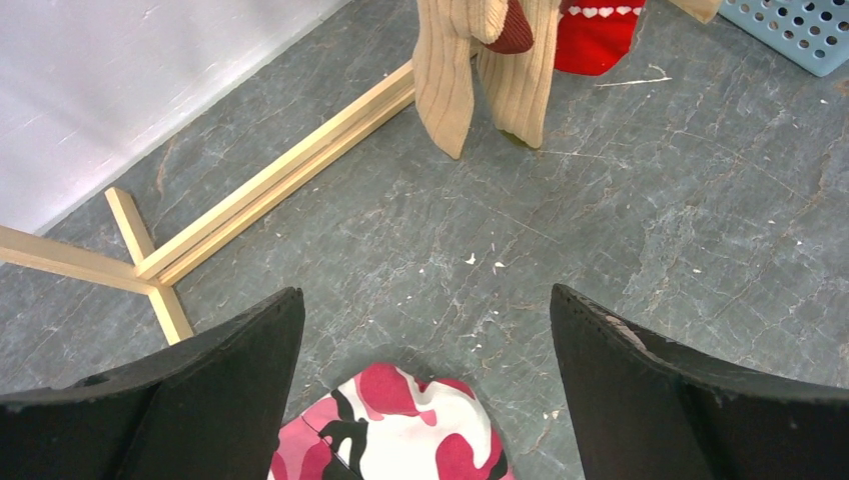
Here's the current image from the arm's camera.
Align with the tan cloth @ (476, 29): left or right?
Right.

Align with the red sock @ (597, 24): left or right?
Right.

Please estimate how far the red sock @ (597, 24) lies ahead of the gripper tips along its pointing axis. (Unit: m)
About 0.227 metres.

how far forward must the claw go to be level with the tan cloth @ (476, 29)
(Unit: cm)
About 13.9 centimetres.

